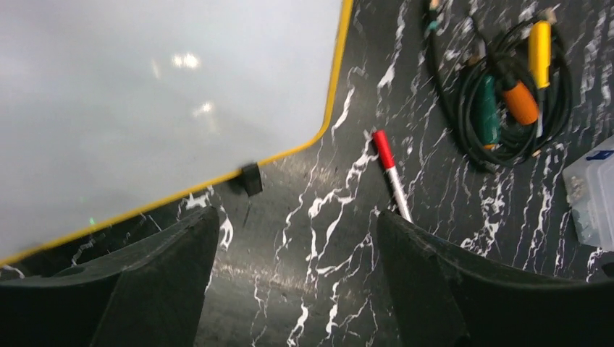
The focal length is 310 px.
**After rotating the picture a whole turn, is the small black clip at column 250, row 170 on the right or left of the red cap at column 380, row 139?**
Left.

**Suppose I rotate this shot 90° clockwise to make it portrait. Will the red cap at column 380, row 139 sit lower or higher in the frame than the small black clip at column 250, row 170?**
Lower.

